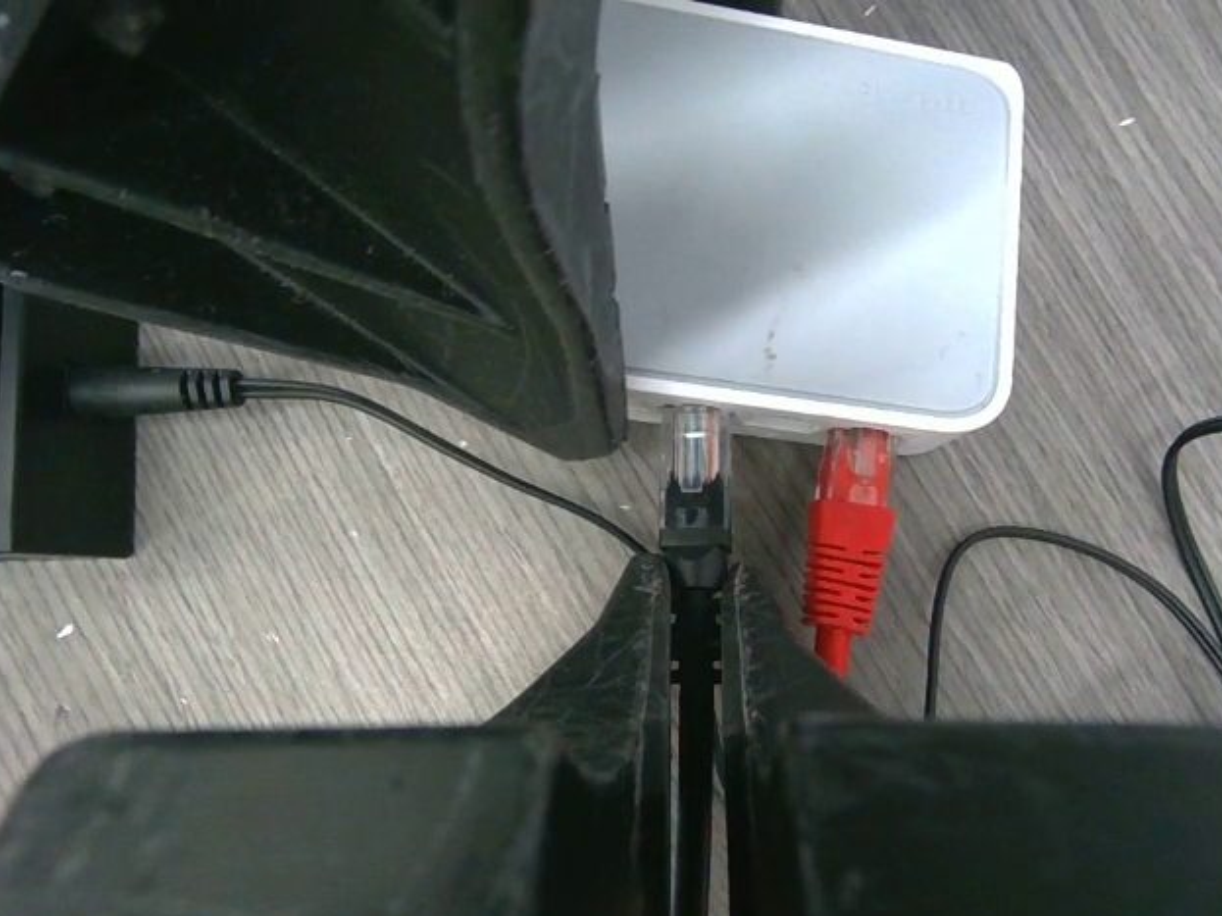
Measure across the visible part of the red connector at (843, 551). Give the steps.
Actual size ≈ 1.3 cm
Endpoints: (809, 549), (886, 555)
Size in the image = √((886 - 809)² + (555 - 549)²) = 77 px
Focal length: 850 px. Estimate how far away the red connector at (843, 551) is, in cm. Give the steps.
Distance from the camera = focal length × actual size / size in the image = 850 × 1.3 / 77 = 14.4 cm
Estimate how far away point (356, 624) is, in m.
0.155
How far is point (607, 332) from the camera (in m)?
0.099
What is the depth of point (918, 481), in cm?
16.5
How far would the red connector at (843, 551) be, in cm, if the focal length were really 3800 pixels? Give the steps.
Distance from the camera = focal length × actual size / size in the image = 3800 × 1.3 / 77 = 64.2 cm
